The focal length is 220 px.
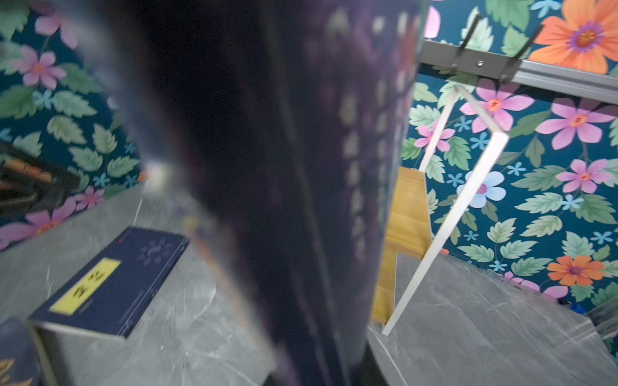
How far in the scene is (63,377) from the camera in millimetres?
295

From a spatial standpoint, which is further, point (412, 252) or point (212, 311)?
point (212, 311)

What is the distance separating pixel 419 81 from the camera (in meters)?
0.428

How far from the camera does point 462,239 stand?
544mm

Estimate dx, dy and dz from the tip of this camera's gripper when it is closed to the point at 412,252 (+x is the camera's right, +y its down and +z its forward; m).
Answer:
(0.113, 0.028, 0.180)

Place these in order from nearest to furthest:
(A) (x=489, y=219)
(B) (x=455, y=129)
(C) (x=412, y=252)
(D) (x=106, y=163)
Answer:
(C) (x=412, y=252)
(B) (x=455, y=129)
(A) (x=489, y=219)
(D) (x=106, y=163)

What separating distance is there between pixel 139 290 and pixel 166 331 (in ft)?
0.292

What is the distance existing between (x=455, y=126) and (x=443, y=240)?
291 mm

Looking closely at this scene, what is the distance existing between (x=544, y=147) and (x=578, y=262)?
271 mm

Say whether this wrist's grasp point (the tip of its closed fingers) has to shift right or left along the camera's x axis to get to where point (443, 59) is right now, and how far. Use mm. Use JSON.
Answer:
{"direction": "right", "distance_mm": 201}

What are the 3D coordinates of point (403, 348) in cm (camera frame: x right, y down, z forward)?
(13.9, 26.3, 37.7)

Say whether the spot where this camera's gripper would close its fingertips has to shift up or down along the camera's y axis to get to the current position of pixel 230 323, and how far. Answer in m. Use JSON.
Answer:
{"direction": "down", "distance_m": 0.168}

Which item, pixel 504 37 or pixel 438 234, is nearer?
pixel 438 234

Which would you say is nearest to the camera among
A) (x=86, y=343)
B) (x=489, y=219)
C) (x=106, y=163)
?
(x=86, y=343)

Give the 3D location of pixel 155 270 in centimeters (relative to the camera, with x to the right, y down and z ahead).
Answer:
(-31.5, 14.9, 40.8)

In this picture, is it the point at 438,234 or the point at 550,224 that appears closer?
the point at 438,234

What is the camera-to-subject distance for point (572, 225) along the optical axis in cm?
43.7

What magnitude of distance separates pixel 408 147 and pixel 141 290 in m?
0.582

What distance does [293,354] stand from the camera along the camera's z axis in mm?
61

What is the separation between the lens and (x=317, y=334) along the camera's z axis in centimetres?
6.1

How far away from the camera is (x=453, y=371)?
1.185 feet

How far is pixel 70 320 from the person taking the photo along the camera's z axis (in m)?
0.326

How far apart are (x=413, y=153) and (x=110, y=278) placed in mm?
632

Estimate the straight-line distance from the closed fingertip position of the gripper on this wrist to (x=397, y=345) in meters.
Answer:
0.376

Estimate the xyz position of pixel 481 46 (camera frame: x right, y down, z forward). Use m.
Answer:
(0.265, -0.220, 0.365)

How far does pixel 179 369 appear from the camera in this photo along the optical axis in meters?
0.316

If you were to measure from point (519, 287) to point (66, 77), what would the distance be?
1100 millimetres
